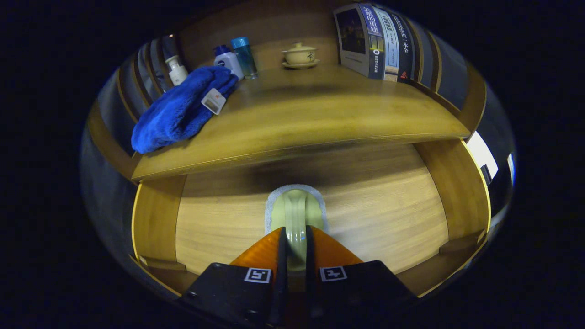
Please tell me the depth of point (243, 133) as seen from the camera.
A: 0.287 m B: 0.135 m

B

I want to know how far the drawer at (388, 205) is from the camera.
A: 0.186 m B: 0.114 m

A

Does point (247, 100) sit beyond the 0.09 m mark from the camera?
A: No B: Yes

B

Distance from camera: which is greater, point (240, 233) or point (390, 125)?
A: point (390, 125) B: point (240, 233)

B

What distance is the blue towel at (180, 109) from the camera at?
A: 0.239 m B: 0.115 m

B

